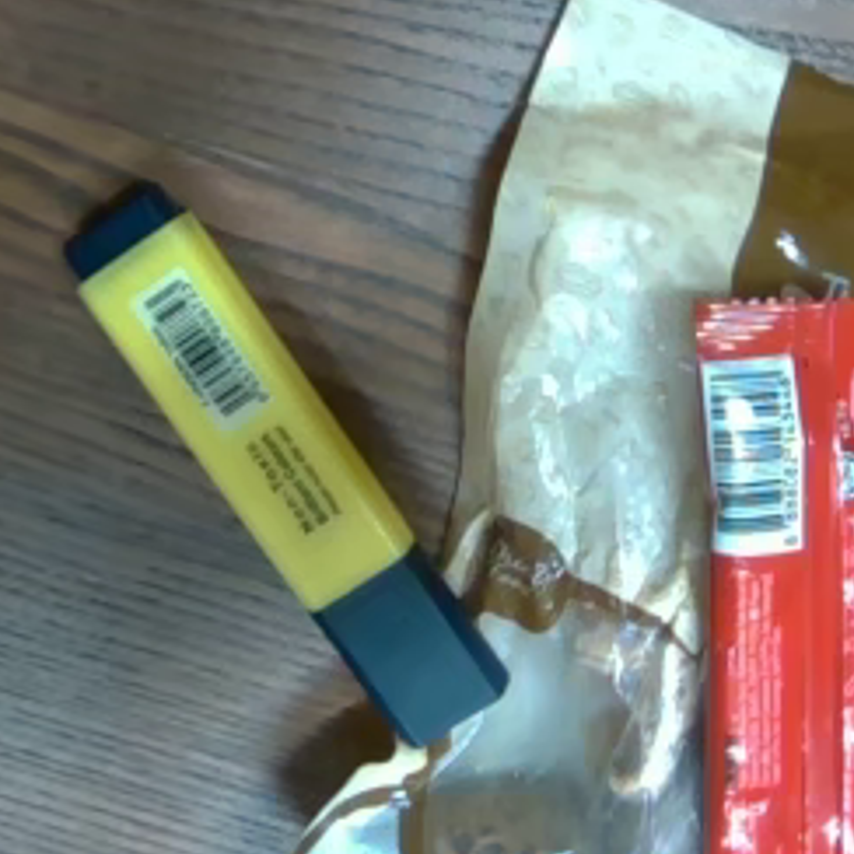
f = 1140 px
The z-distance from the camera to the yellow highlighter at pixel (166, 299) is 20.4 centimeters.
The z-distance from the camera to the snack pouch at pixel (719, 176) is 20.3 centimeters.
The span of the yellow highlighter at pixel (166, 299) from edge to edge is 2.4 centimeters.
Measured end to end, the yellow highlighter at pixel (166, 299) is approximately 11.6 centimeters.
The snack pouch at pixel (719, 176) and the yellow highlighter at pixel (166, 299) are 10.1 centimeters apart.
